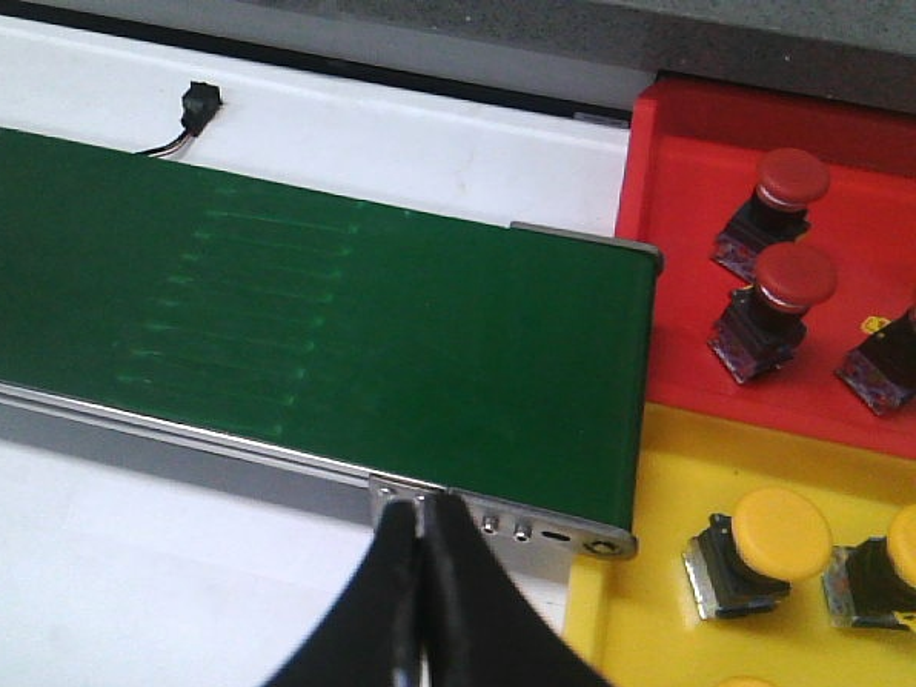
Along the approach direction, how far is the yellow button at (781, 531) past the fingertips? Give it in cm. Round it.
About 16 cm
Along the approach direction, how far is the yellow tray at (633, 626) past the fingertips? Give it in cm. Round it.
About 19 cm
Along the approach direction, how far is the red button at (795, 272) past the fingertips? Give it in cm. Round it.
About 26 cm
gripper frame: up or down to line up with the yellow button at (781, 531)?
Down
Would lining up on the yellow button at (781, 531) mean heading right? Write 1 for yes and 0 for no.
1
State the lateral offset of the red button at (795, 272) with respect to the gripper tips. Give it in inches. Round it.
7 in right
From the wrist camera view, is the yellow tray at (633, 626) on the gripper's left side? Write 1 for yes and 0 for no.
0
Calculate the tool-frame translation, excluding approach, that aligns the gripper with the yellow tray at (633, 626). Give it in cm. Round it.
9 cm right and 17 cm down
